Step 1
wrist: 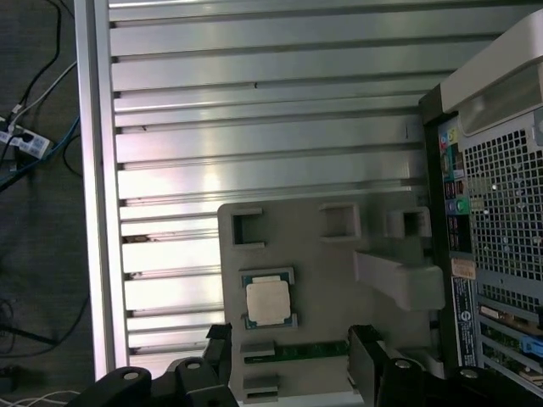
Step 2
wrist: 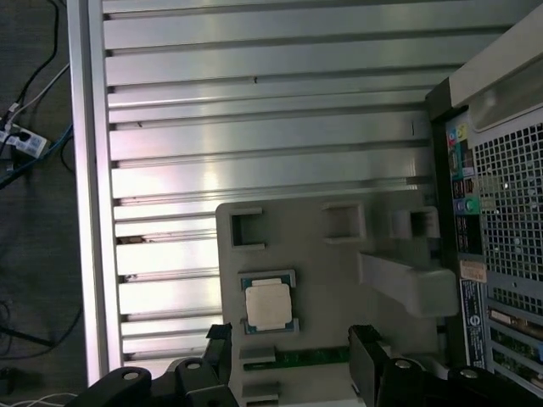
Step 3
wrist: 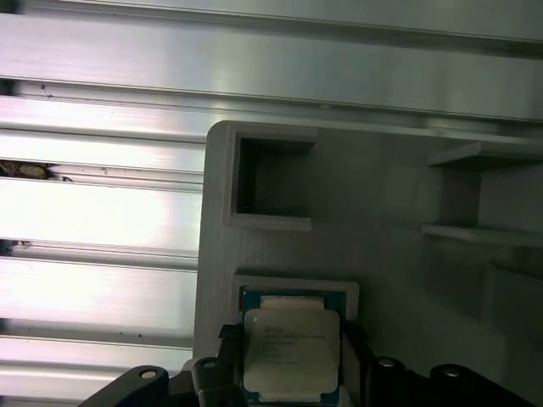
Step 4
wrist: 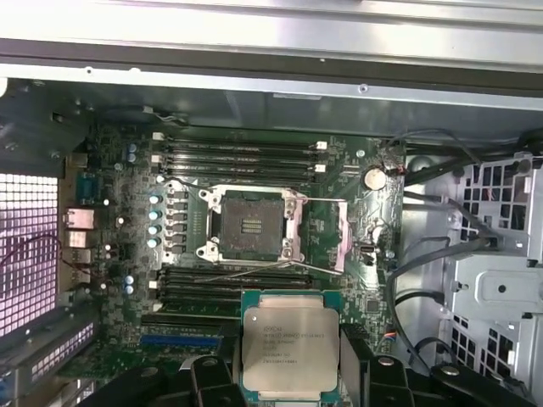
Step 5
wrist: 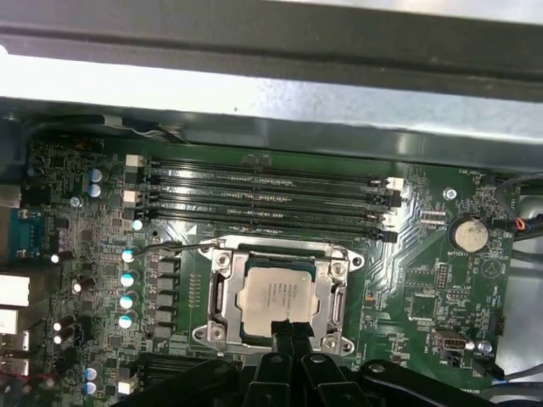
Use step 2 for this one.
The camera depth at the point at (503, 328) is 29.7 centimetres.
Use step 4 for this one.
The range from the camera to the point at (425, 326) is 34.6 centimetres.
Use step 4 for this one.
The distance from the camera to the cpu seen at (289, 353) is 14.5 centimetres.
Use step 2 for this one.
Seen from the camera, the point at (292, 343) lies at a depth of 33.8 centimetres.
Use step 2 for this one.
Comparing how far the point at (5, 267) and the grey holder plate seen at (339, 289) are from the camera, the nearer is the grey holder plate seen at (339, 289).
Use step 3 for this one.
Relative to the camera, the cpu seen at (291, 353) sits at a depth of 14.3 centimetres.
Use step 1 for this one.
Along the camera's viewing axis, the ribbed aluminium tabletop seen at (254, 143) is 36.7 centimetres out.
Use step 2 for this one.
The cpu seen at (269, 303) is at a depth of 32.4 centimetres.
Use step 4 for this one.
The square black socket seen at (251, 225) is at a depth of 32.2 centimetres.
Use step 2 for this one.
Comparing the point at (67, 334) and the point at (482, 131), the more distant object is the point at (67, 334).
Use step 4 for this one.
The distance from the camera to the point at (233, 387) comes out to 9.1 centimetres.
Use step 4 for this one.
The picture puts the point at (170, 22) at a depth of 32.9 centimetres.
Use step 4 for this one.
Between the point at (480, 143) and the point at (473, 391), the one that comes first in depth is the point at (473, 391).
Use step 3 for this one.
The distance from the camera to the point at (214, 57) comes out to 16.3 centimetres.
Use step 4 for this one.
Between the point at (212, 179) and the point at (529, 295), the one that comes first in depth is the point at (529, 295).
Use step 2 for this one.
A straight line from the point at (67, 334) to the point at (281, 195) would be 114.7 centimetres long.
